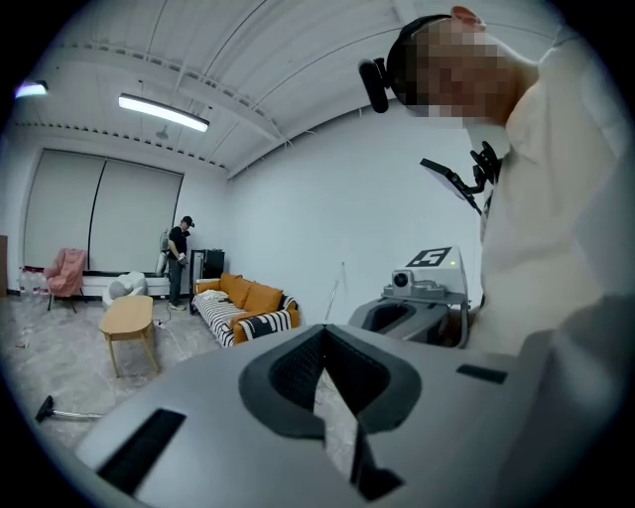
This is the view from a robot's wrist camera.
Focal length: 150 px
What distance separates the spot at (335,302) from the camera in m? 1.37 m
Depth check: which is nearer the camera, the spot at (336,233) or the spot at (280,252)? the spot at (336,233)
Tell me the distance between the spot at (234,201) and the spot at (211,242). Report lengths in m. 1.01 m
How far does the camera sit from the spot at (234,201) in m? 2.80 m
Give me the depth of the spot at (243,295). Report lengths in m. 1.72 m
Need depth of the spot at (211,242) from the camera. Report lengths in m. 2.83 m
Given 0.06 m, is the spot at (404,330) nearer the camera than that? no
